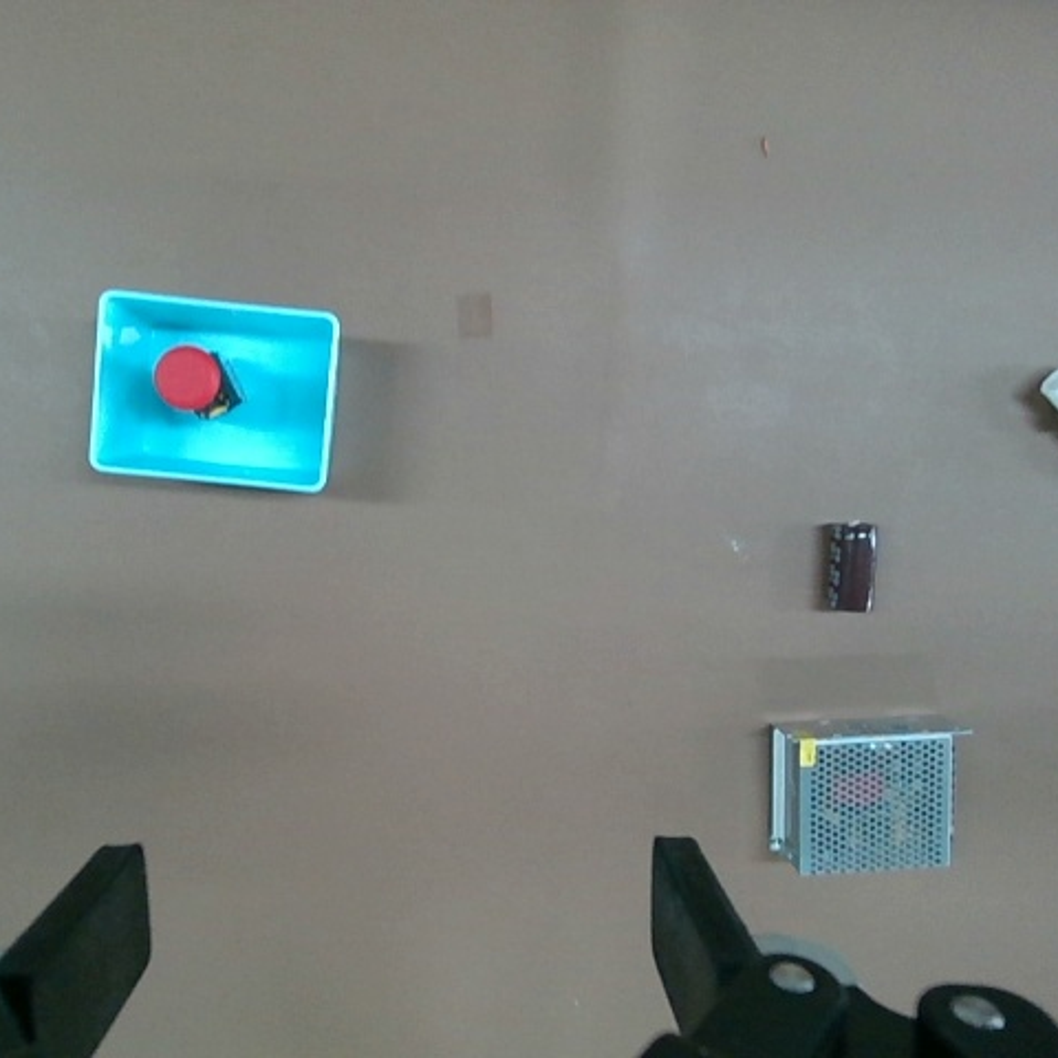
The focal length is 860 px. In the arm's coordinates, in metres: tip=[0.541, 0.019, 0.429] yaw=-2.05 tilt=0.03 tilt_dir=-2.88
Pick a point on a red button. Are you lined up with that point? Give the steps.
Red button: pixel (190, 373)
Spot straight below the gripper: (430, 556)
Offset right in the picture ≈ -0.137 m
Offset up in the picture ≈ 0.123 m
Picture right, in the arm's axes = (cos(yaw), sin(yaw)) = (cos(-2.05), sin(-2.05)) = (-0.461, -0.887)
Picture up, in the arm's axes = (-sin(yaw), cos(yaw)) = (0.887, -0.461)
Move = offset right * picture right + offset up * picture up = -0.137 * (-0.461, -0.887) + 0.123 * (0.887, -0.461) = (0.172, 0.065) m
New position = tip + move = (0.541, 0.019) + (0.172, 0.065) = (0.713, 0.084) m
Distance to move = sqrt(0.172^2 + 0.065^2) = 0.184 m
Lined up (within 0.02 m)? 0.184 >= 0.02, so no
